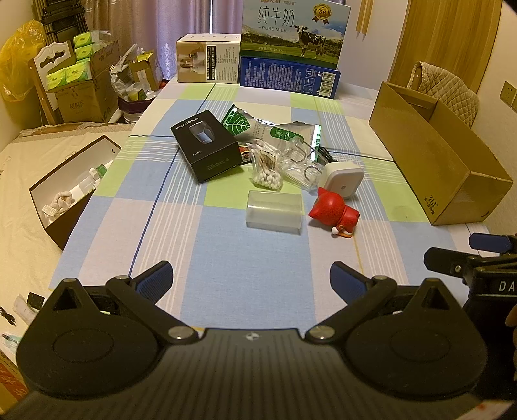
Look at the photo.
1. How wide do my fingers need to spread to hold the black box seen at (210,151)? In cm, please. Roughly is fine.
8 cm
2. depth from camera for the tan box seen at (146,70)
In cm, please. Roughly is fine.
95 cm
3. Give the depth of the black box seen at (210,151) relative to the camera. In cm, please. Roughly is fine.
34 cm
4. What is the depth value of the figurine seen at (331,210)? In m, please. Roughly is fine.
0.31 m
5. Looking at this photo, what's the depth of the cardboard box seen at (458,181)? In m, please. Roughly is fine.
0.27 m
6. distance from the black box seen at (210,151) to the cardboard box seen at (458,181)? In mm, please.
393 mm
